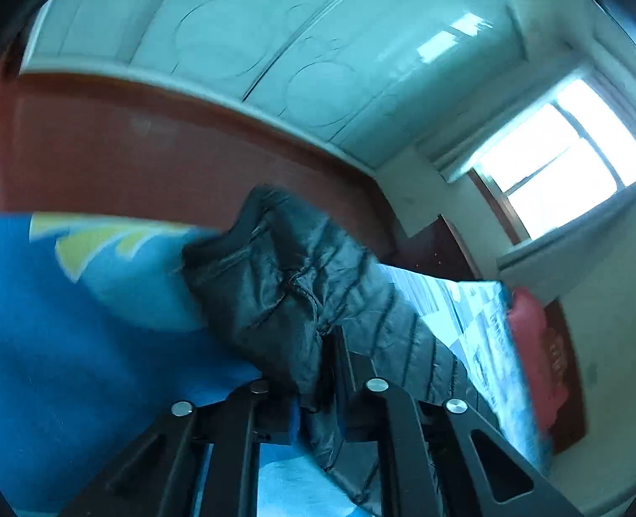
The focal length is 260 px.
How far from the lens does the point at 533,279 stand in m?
1.156

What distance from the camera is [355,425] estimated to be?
0.062 m

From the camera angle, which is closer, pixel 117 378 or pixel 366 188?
pixel 117 378

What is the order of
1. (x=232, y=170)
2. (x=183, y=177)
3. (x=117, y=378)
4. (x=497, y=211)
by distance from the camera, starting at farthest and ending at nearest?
(x=497, y=211)
(x=232, y=170)
(x=183, y=177)
(x=117, y=378)

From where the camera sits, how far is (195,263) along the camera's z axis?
0.103m

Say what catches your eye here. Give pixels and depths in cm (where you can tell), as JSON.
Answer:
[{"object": "window", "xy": [558, 151]}, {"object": "jacket", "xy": [273, 292]}, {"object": "pale wardrobe", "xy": [273, 54], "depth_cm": 101.6}, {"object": "bed", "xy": [64, 347]}]

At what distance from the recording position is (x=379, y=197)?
6.814 feet

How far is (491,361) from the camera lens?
416 mm

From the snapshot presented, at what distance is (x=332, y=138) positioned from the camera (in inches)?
66.97

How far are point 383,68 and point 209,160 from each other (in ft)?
3.823

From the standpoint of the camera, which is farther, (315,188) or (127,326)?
(315,188)

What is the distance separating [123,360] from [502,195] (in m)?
2.060

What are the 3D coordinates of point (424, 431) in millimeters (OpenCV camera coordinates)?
(32, 51, 59)

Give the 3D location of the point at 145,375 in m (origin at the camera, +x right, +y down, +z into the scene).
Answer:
(-0.064, 0.042, 0.071)

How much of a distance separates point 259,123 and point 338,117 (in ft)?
1.745

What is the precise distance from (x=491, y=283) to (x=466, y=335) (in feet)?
3.043

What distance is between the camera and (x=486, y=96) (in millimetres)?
1389

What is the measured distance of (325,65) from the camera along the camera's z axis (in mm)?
1141
